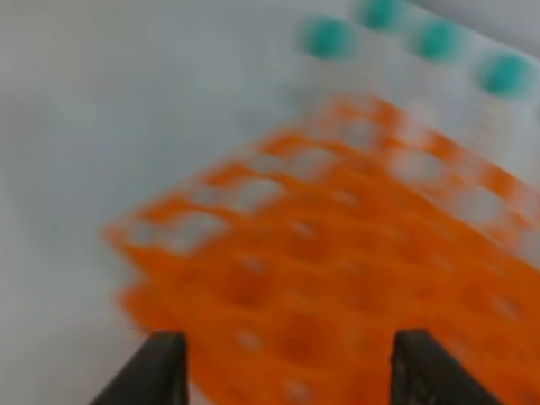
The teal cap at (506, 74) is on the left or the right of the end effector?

right

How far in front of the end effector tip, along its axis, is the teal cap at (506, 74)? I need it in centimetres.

22.4

